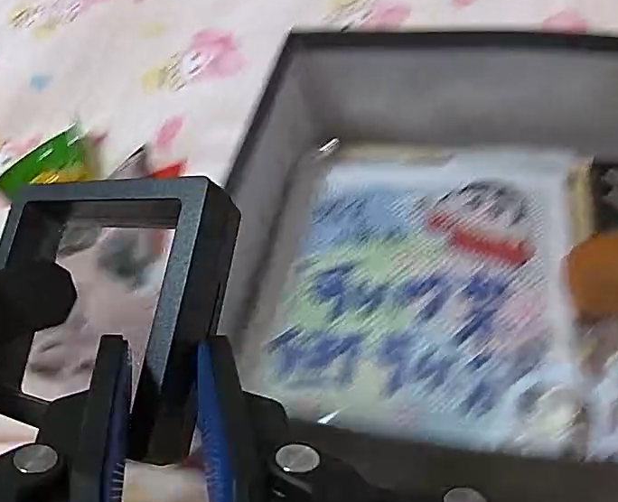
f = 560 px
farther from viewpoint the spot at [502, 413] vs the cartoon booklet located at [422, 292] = the cartoon booklet located at [422, 292]
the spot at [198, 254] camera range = 0.121 metres
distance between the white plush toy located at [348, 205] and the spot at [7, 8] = no white plush toy in this image
